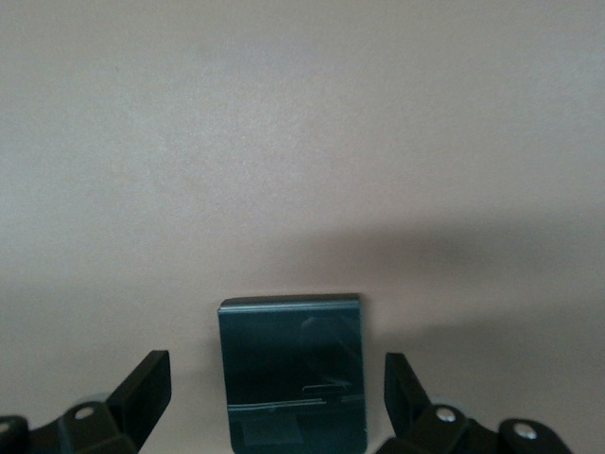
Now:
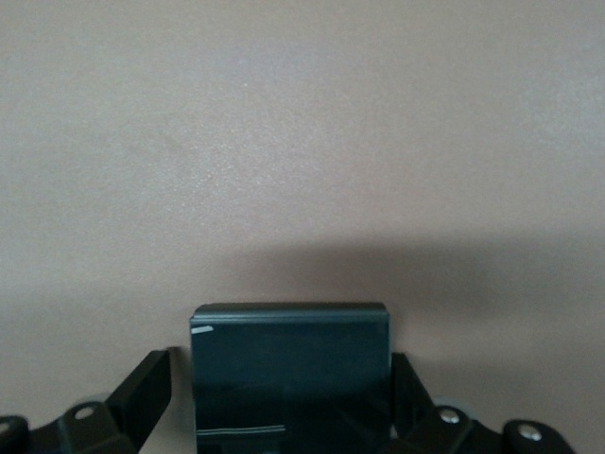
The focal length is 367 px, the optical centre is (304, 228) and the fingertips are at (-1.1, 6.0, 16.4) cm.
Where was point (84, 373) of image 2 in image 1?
[136, 354]
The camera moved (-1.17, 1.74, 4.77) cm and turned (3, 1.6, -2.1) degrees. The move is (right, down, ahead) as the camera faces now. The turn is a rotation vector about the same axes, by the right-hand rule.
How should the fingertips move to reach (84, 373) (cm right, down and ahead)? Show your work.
Same point in image 1: (136, 354)
Lens distortion: small
With the camera's turn undone = (136, 354) rotated by (-3, -1.6, 2.1) degrees = (115, 371)
Disparity in x = 115 - 84 = 31 px
Pixels from centre = 115 - 304 = -189 px
Depth = (focal length × move right - pixels from centre × move ahead) / disparity = (367 × (-1.17) - (-189) × 4.77) / 31 = (-429.39 - (-901.53)) / 31 = 472.14 / 31 = 15.2 cm
Right of the camera = (x - centre x) × depth / focal length = (84 - 304) × 15.2 / 367 = -9.1 cm
Down from the camera = (y - centre y) × depth / focal length = (373 - 228) × 15.2 / 367 = 6.0 cm
From the fingertips = (right, down, depth) - fingertips = (-9.1, 6.0, 15.2) - (-1.1, 6.0, 16.4) = (-8.0, 0.0, -1.2) cm
Is that point where the fingertips would close? no
